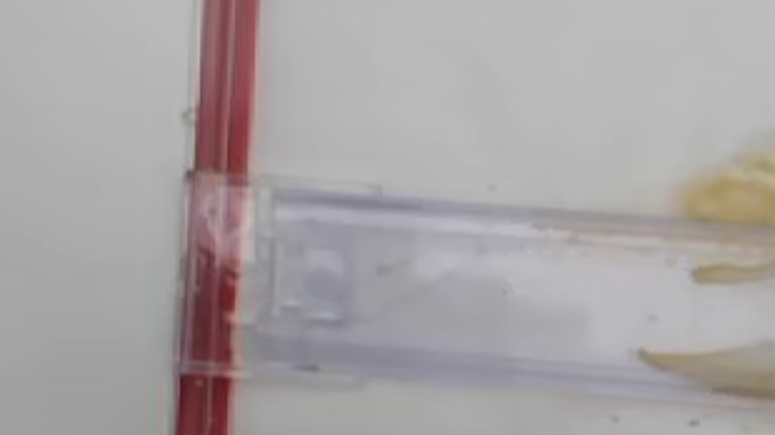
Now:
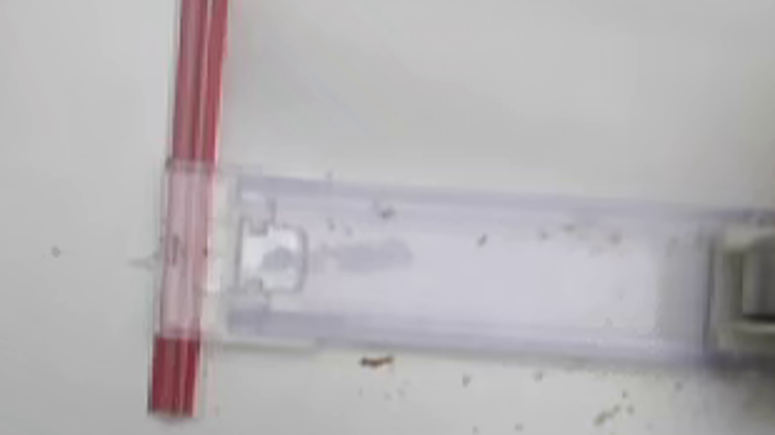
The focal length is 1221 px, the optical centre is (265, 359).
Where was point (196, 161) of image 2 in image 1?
out of view
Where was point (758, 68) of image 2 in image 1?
out of view
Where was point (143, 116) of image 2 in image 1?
out of view
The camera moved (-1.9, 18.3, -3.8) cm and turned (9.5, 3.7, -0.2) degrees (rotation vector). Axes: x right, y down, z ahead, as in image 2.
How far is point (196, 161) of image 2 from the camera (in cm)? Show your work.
In image 1: out of view, so can't triangulate
Depth ≈ 27.2 cm
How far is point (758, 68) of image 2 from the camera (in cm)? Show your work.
In image 1: out of view, so can't triangulate
Depth ≈ 27.1 cm
